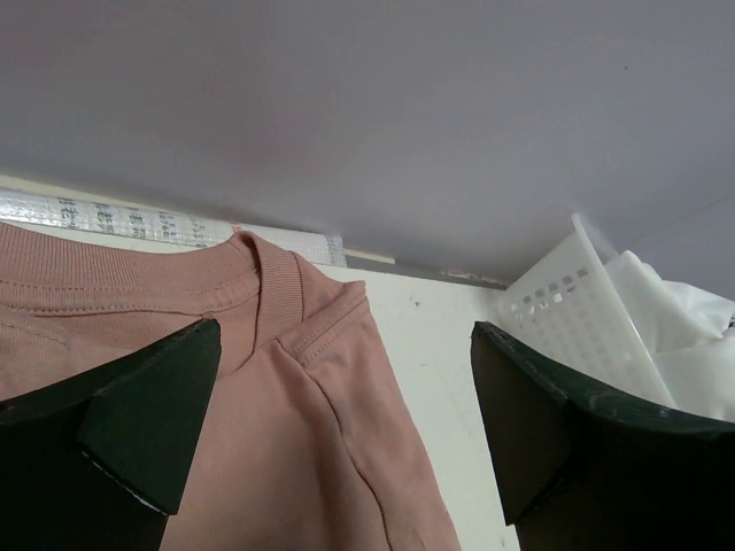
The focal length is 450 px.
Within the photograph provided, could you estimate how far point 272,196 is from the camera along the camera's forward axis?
221mm

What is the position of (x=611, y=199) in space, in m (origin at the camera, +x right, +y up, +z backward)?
(0.205, 0.065, -0.362)

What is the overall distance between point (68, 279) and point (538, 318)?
36.8 centimetres

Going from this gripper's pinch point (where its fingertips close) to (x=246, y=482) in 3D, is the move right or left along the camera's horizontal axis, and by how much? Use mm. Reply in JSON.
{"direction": "left", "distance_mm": 35}

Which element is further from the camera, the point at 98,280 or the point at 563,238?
the point at 563,238

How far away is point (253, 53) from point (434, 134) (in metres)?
0.098

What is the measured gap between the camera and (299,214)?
0.796ft

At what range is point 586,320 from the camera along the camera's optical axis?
14.53 inches

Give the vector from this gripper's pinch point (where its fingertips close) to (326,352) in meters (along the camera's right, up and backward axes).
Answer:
(-0.010, -0.019, -0.073)

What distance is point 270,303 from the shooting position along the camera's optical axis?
0.684 ft

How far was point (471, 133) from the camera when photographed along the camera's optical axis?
0.727 ft

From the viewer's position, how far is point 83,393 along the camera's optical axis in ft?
0.278

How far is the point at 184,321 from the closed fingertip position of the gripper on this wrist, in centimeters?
6.5

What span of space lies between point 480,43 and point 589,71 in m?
0.070

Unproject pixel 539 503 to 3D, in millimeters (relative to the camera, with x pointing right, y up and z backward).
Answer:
(37, -46, -91)

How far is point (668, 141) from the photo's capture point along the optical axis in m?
0.292

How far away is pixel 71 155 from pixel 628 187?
1.206 feet

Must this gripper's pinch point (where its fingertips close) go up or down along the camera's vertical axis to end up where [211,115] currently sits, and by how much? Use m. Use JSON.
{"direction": "up", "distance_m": 0.078}

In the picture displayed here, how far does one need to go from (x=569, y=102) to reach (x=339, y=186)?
0.401 feet

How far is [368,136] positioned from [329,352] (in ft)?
0.343

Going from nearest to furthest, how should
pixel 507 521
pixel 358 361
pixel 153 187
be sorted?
pixel 507 521 < pixel 153 187 < pixel 358 361

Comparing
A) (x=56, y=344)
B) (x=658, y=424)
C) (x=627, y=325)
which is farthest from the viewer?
(x=627, y=325)

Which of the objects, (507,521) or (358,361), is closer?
(507,521)

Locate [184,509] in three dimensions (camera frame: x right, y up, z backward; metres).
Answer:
(-0.055, -0.072, -0.140)

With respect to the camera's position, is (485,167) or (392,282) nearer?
(485,167)

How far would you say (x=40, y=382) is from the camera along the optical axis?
5.00 inches

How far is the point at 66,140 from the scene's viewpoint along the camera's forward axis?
0.156 m
